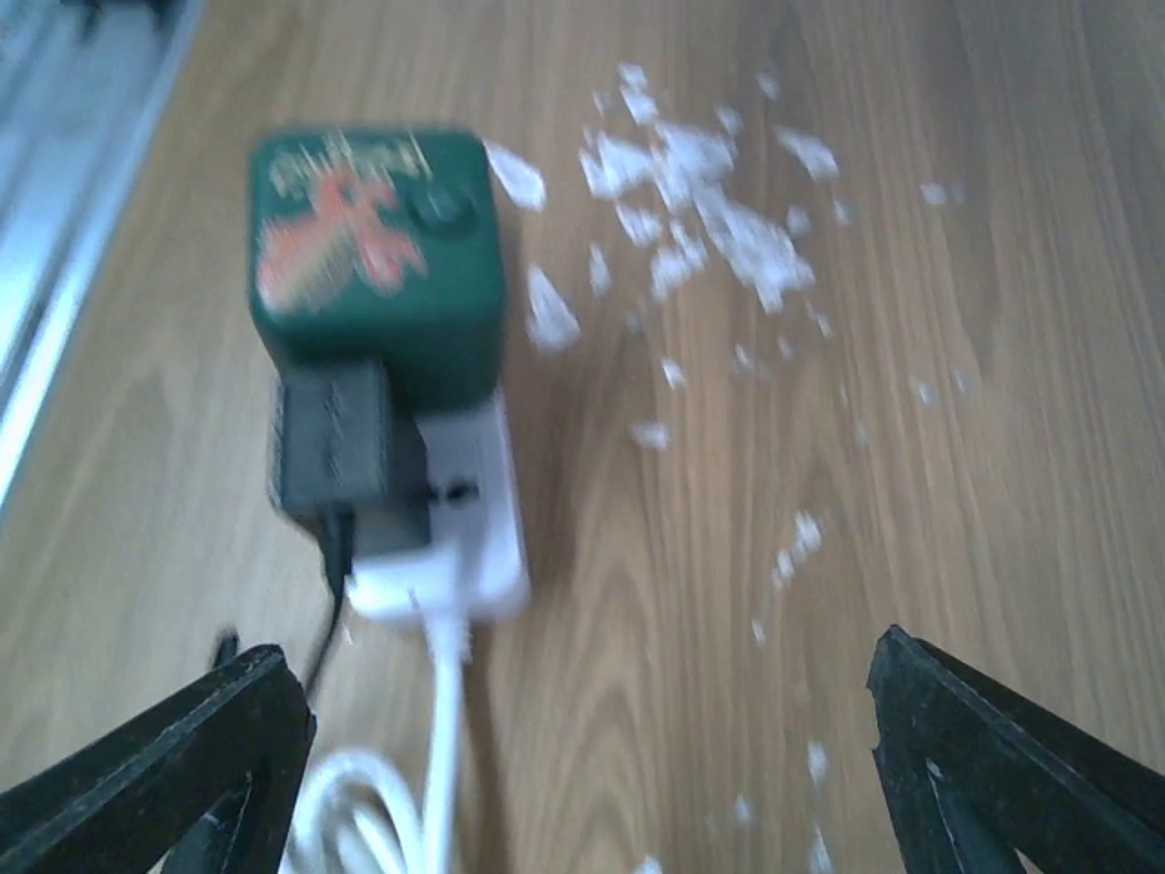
Input: If you counted objects on each side of the photo's vertical midline, which side's count, right or left, would leave out the dark green plug near (374, 223)?
Output: Right
Input: If the robot kept only the right half of the image, would the dark green plug near (374, 223) still be visible?
Output: No
